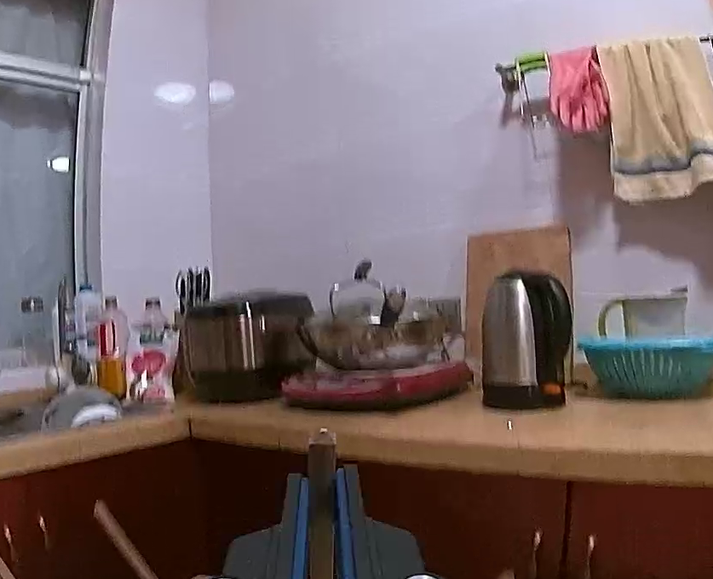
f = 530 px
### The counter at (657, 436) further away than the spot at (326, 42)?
No.

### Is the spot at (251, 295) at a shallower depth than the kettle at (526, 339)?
No.

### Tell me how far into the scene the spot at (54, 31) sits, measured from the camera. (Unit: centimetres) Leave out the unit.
154.8

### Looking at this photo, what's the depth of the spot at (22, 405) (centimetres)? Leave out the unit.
111.3

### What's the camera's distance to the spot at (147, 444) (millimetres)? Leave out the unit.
892

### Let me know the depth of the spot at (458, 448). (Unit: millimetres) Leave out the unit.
649

